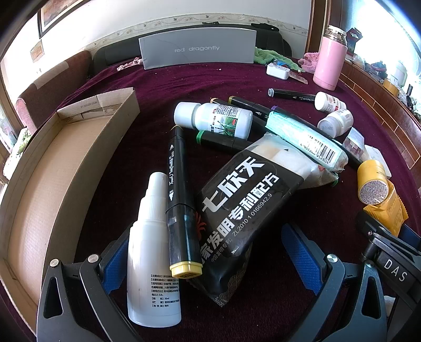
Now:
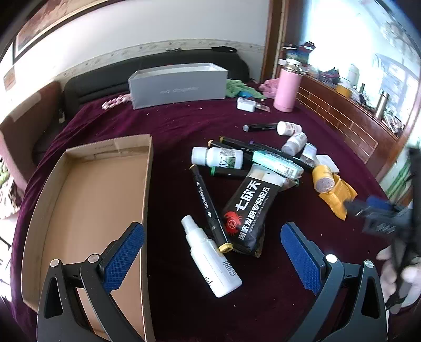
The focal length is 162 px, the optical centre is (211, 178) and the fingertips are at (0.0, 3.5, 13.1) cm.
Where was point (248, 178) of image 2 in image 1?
[246, 152]
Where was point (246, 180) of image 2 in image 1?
[240, 154]
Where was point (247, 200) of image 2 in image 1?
[226, 195]
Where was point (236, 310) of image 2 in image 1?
out of view
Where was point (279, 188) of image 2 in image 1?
[301, 182]
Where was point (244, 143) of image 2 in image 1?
[262, 107]
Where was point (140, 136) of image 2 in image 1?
[123, 90]
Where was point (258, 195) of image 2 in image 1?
[251, 188]
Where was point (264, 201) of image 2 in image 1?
[259, 203]
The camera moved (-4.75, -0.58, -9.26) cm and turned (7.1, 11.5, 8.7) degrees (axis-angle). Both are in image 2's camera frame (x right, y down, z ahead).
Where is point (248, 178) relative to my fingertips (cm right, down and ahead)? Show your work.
Match in image 1: (246, 152)
Lens distortion: small
With the camera's turn undone = (246, 152) rotated by (-7.1, -11.5, -8.7) degrees = (210, 170)
Disparity in x = 210 - 248 = -38 px
Pixels from centre = 210 - 211 = -1 px
Depth = (focal length × move right - pixels from centre × move ahead) / disparity = (162 × (-4.75) - (-1) × (-9.26)) / (-38) = (-769.5 - 9.26) / (-38) = -778.76 / (-38) = 20.5 cm
Right of the camera ≈ 4.9 cm
Down from the camera ≈ 0.0 cm
From the fingertips = (right, down, depth) - fingertips = (4.9, 0.0, 20.5) - (0.0, 3.5, 13.1) = (4.9, -3.5, 7.4) cm
Would closing now pinch that exact spot? no
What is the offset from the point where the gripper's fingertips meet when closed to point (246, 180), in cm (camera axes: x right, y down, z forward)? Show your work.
Match in image 1: (240, 154)
Lens distortion: small
With the camera's turn undone = (240, 154) rotated by (-7.1, -11.5, -8.7) degrees = (205, 173)
Disparity in x = 205 - 246 = -41 px
Pixels from centre = 205 - 211 = -6 px
Depth = (focal length × move right - pixels from centre × move ahead) / disparity = (162 × (-4.75) - (-6) × (-9.26)) / (-41) = (-769.5 - 55.56) / (-41) = -825.06 / (-41) = 20.1 cm
Right of the camera = (x - centre x) × depth / focal length = (246 - 211) × 20.1 / 162 = 4.3 cm
Down from the camera = (y - centre y) × depth / focal length = (180 - 178) × 20.1 / 162 = 0.2 cm
From the fingertips = (right, down, depth) - fingertips = (4.3, 0.2, 20.1) - (0.0, 3.5, 13.1) = (4.3, -3.3, 7.0) cm
Would closing now pinch that exact spot? no
